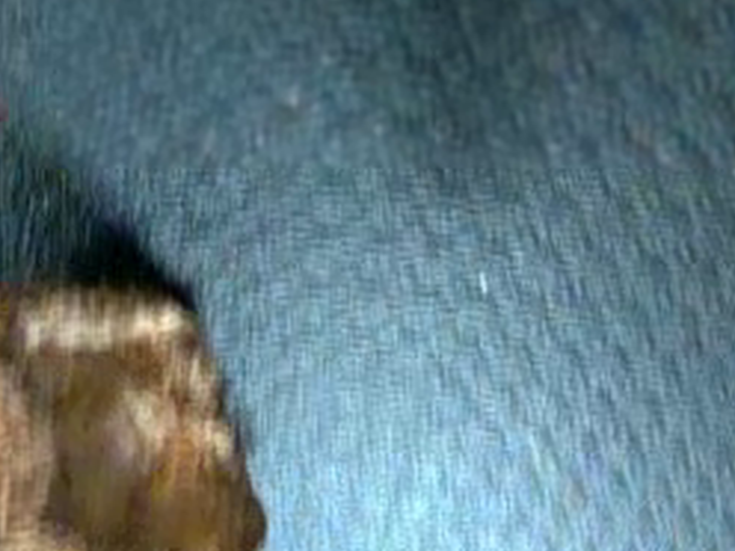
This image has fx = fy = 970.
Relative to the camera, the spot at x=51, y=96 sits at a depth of 98 millimetres.
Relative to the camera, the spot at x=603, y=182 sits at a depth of 114 millimetres.
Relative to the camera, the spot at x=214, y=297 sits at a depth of 115 millimetres.
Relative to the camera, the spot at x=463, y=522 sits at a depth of 142 millimetres.
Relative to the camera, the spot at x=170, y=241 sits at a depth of 110 millimetres.
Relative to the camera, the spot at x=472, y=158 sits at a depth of 110 millimetres.
